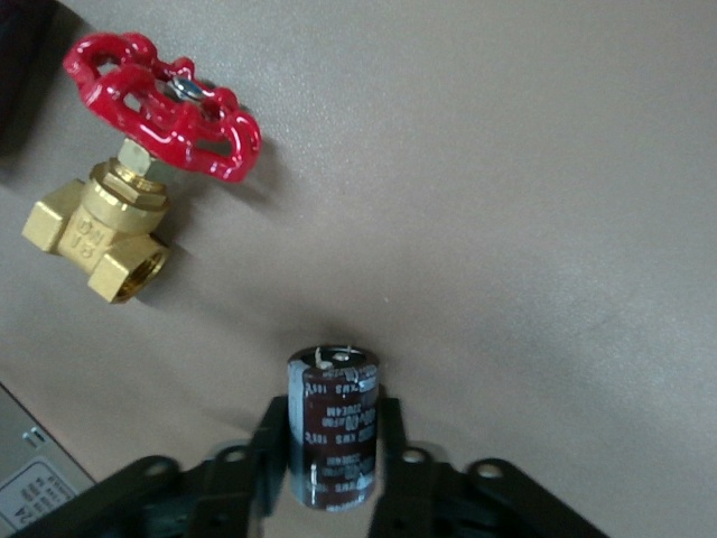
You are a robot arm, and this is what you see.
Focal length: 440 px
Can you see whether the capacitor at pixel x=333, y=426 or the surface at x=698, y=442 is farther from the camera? the surface at x=698, y=442
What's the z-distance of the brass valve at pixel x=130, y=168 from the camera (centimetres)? 12.2 centimetres
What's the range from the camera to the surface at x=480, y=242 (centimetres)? 15.2 centimetres
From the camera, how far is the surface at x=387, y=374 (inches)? 6.3 inches
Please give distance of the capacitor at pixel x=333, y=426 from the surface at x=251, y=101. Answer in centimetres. 10.9 centimetres
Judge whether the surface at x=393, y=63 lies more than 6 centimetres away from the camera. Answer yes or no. yes
